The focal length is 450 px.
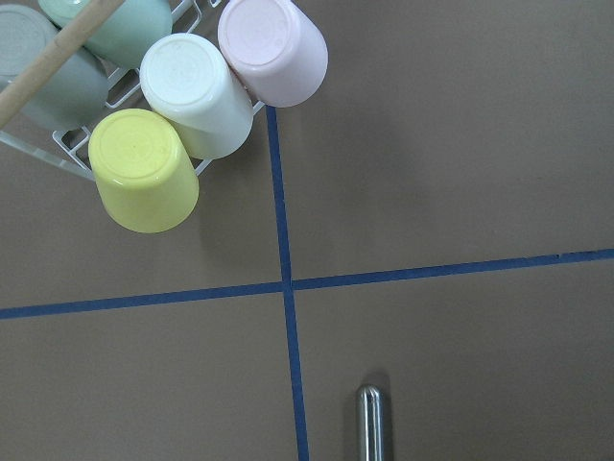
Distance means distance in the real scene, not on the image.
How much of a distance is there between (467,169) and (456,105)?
0.07 meters

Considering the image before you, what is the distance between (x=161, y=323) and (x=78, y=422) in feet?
0.40

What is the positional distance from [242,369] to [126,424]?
12.0 centimetres

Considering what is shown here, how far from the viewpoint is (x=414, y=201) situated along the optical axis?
438 millimetres

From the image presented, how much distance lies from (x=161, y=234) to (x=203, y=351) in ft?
0.40

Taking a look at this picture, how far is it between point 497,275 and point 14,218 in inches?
18.73

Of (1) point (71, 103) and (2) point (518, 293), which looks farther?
(2) point (518, 293)

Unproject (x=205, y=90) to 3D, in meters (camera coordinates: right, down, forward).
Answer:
(-0.067, -0.093, 0.293)

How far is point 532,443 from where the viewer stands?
41.6 cm

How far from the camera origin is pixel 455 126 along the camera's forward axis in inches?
17.49

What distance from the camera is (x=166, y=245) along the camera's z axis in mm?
436

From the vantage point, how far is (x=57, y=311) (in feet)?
1.41

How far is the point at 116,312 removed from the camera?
16.94 inches

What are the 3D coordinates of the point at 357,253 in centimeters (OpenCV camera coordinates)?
(4.9, 1.9, 43.4)

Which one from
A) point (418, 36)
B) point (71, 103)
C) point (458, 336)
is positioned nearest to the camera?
point (71, 103)

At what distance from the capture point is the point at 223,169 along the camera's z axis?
0.44m

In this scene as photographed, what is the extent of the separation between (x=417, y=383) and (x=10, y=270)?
409mm

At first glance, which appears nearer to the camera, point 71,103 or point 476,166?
point 71,103

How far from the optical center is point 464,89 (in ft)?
1.47

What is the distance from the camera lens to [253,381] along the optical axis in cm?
42.3

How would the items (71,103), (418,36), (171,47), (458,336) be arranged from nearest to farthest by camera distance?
(171,47) < (71,103) < (458,336) < (418,36)

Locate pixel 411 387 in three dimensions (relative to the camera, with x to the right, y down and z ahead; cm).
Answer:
(9.8, 14.6, 42.2)

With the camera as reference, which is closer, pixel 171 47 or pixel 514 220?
pixel 171 47
